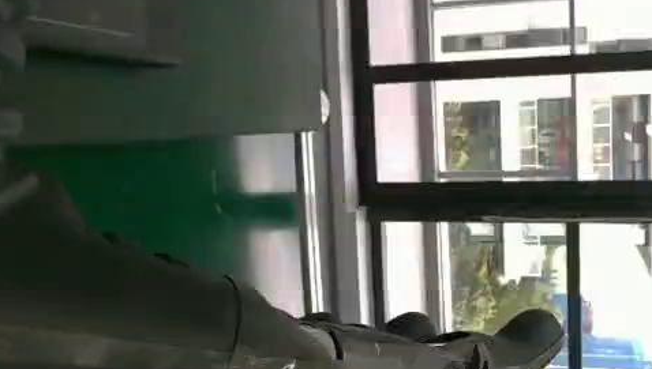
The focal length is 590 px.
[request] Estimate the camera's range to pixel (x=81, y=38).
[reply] roughly 45.9 centimeters
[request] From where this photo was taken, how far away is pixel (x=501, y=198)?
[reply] roughly 259.8 centimeters
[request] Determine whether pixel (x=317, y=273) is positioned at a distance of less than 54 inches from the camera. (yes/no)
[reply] yes
